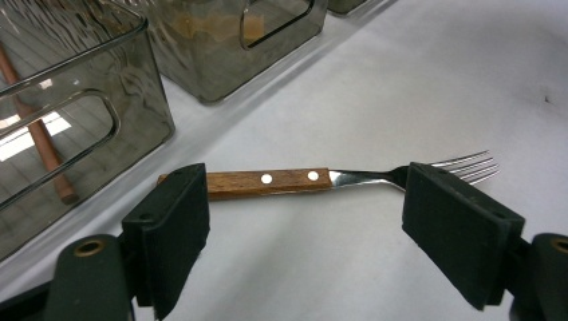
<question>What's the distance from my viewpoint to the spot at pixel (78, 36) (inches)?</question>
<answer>About 7.8 in.</answer>
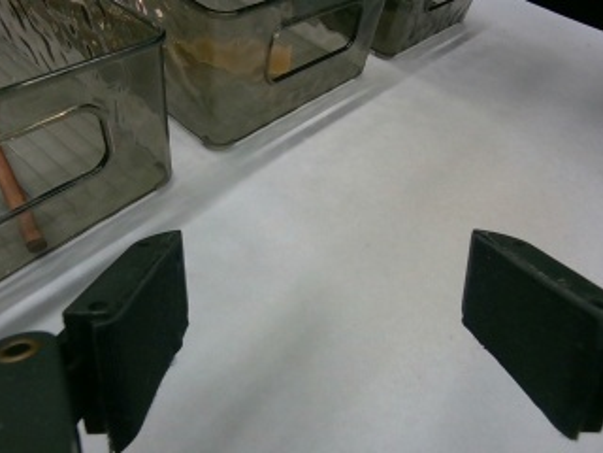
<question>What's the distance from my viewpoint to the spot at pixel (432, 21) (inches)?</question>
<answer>About 13.9 in.</answer>
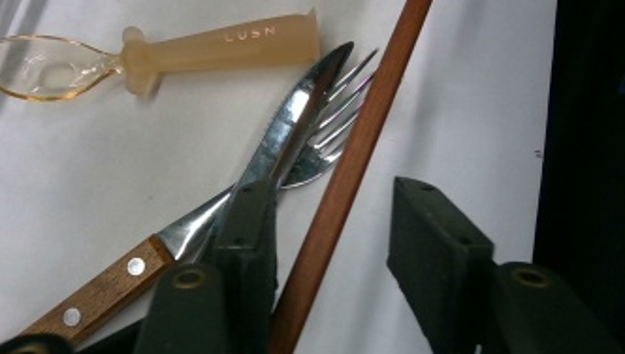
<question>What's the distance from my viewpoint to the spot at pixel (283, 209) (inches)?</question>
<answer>About 6.1 in.</answer>
